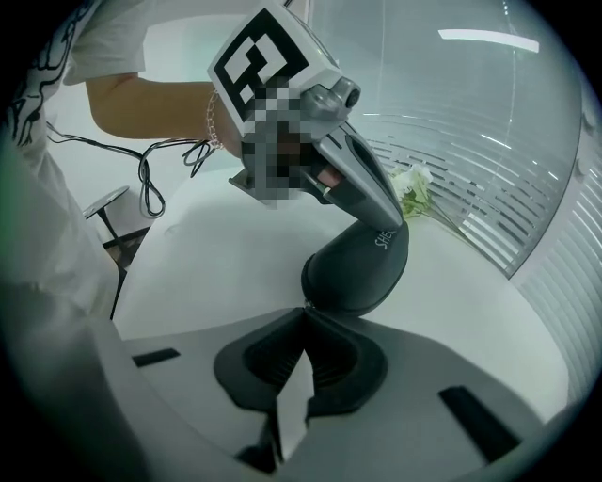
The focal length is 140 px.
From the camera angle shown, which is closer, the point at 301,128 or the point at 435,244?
the point at 301,128

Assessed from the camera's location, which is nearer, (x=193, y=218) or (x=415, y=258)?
(x=415, y=258)

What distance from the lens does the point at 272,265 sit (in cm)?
15.8

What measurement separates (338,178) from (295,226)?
0.111 m

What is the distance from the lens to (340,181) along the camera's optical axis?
11.3cm

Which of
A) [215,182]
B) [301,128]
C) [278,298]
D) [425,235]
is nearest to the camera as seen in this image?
[301,128]

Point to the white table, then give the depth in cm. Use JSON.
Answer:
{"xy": [216, 255], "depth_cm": 16.8}

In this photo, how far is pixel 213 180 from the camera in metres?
0.374

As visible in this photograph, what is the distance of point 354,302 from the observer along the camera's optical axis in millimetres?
98

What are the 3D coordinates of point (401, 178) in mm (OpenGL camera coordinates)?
(179, 107, -220)

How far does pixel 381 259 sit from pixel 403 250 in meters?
0.033

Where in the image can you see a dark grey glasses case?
[356, 269]

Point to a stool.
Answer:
[108, 201]

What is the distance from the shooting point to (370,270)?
11.7 centimetres

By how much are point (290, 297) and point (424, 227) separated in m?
0.275

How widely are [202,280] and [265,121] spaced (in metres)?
0.171

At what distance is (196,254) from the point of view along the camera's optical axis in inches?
6.62

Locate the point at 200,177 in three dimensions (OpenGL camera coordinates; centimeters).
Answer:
(-34.8, 20.4, -40.8)

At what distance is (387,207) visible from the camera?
12.0 cm

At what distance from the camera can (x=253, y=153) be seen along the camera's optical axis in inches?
4.23
